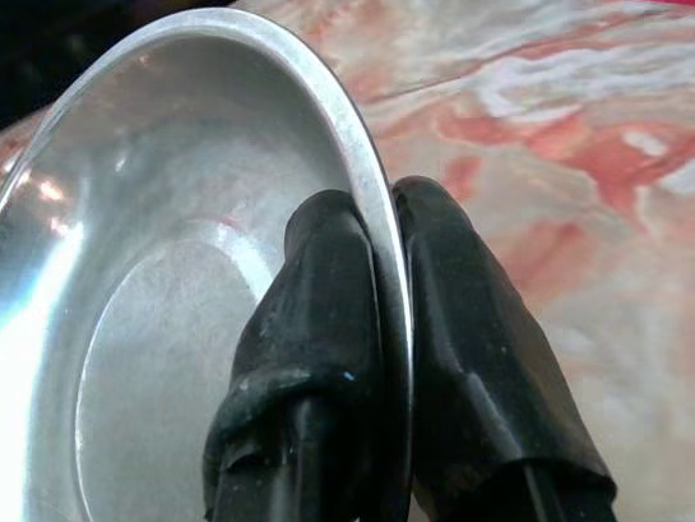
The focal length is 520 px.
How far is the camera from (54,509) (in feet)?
0.527

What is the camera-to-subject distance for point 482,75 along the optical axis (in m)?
0.297

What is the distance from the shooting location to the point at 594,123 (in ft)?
0.747

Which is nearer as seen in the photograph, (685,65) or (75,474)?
(75,474)

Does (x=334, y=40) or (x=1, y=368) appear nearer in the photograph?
(x=1, y=368)

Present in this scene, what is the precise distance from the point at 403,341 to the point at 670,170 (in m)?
0.178

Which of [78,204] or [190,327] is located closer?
[190,327]

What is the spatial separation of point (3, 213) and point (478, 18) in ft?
1.049

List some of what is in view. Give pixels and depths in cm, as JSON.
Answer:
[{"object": "steel plate", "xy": [142, 271], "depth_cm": 16.8}]

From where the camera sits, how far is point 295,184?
0.127 meters

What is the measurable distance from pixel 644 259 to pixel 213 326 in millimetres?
140

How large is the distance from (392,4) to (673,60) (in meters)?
0.281

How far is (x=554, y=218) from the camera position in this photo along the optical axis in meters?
0.196

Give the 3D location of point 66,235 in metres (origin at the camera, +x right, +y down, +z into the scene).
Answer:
(-0.100, -0.009, 0.185)

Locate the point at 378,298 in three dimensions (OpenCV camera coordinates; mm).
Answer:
(4, 5, 69)

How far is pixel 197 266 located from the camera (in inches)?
5.92

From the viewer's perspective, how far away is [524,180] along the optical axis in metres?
0.218

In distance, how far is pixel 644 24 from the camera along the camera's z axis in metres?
0.270
